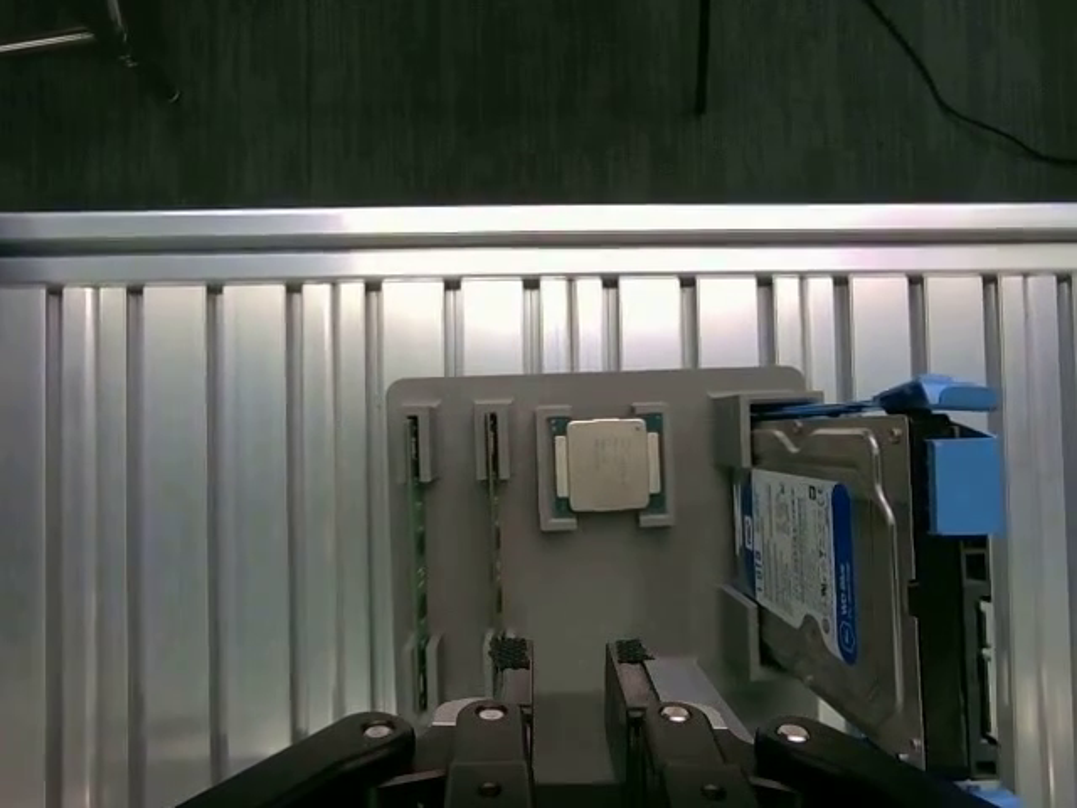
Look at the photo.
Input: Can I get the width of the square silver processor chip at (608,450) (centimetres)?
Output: 3.8 centimetres
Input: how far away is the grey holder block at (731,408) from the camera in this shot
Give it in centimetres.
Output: 30.3 centimetres
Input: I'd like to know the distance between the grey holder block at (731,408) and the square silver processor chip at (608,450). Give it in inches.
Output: 2.3 inches
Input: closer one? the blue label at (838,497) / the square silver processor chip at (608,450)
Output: The blue label
